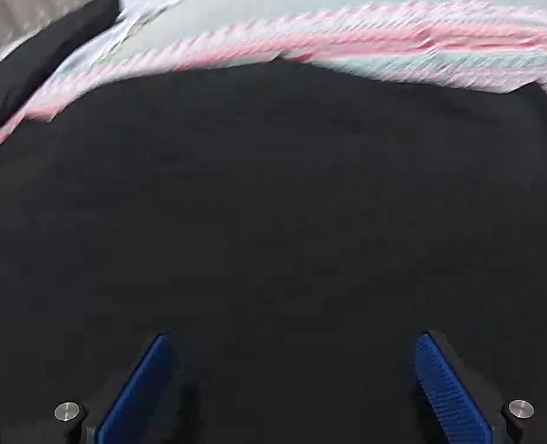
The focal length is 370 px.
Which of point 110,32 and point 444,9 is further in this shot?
point 110,32

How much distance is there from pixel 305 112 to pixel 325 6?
32.9 cm

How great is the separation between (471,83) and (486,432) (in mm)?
325

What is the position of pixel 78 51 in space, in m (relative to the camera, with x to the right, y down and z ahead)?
(-0.397, -0.346, 0.608)

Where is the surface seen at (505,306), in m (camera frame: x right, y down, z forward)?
(0.109, 0.039, 0.145)

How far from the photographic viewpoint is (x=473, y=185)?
18.8 centimetres

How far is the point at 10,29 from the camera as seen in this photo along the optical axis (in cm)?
146.0

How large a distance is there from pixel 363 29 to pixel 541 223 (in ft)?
1.09

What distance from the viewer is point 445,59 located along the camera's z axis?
32.5 centimetres

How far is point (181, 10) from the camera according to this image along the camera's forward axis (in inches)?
23.93

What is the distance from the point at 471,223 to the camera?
17.4cm

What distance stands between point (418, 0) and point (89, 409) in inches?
22.66

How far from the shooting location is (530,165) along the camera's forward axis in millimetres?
190

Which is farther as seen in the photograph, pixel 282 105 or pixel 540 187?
pixel 282 105

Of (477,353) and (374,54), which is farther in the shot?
(374,54)

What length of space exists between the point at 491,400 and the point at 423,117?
20.0 centimetres

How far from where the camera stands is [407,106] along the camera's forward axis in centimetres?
23.2

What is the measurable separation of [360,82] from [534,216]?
154 mm

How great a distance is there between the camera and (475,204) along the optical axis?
0.18 m

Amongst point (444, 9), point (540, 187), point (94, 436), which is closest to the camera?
point (94, 436)

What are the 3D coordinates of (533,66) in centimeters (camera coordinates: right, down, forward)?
(27.2, -16.9, 29.2)

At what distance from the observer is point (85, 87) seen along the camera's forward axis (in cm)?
48.2

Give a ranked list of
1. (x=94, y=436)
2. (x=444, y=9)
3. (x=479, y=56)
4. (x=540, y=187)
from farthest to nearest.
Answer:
(x=444, y=9) → (x=479, y=56) → (x=540, y=187) → (x=94, y=436)
